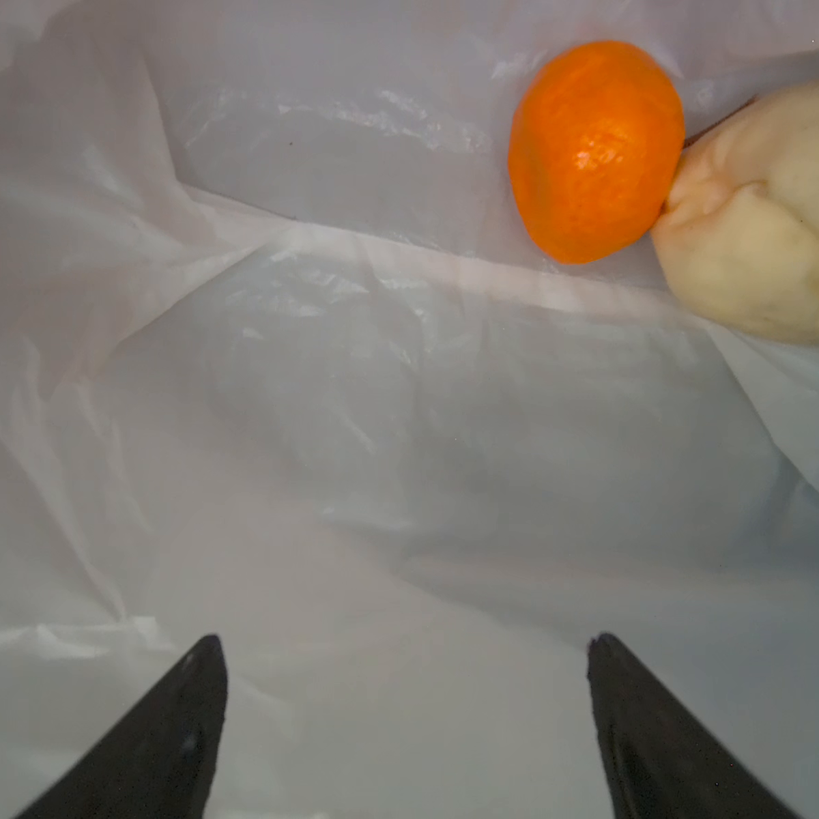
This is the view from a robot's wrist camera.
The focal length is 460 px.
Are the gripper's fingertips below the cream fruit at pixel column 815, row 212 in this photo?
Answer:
yes
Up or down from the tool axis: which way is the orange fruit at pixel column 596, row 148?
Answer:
up
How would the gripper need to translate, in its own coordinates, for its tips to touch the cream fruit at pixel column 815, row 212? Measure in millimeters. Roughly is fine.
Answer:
105mm to the right, 76mm up and 66mm forward
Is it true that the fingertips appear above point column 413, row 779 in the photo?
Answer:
yes
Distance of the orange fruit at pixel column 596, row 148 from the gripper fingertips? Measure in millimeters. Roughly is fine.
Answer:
145mm
